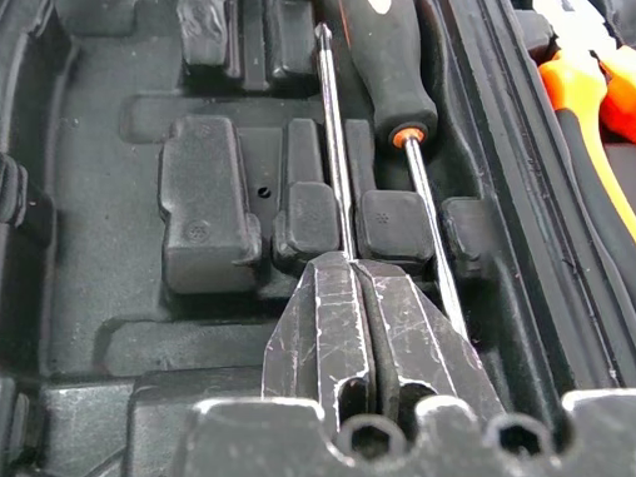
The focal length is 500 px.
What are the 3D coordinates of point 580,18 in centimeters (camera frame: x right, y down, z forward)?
(8.9, -7.5, 16.8)

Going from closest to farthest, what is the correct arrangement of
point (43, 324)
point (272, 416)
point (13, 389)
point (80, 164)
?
point (272, 416)
point (13, 389)
point (43, 324)
point (80, 164)

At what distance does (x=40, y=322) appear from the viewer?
0.115 m

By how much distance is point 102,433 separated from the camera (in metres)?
0.097

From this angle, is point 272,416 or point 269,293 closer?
point 272,416

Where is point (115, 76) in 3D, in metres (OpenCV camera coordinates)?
(-0.064, -0.051, 0.158)

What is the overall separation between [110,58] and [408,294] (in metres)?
0.135

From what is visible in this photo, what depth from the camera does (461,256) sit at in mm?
118

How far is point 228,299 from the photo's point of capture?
0.381ft

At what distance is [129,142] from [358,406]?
0.114 meters

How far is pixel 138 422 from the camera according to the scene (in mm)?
94

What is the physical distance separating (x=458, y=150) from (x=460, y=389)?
0.090 meters

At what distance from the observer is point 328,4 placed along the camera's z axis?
6.59 inches

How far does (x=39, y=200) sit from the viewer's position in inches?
4.85

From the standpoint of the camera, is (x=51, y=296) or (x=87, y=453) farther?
(x=51, y=296)

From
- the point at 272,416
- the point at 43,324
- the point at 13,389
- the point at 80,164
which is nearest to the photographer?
the point at 272,416

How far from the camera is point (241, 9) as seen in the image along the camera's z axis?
16.7 centimetres

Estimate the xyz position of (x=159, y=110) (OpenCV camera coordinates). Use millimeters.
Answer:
(-49, -39, 153)

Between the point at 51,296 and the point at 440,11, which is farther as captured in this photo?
the point at 440,11

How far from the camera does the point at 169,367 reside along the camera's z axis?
0.379 feet

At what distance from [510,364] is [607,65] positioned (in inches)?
4.09

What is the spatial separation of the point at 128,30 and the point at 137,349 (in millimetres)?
111

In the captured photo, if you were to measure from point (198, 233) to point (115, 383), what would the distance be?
0.120ft
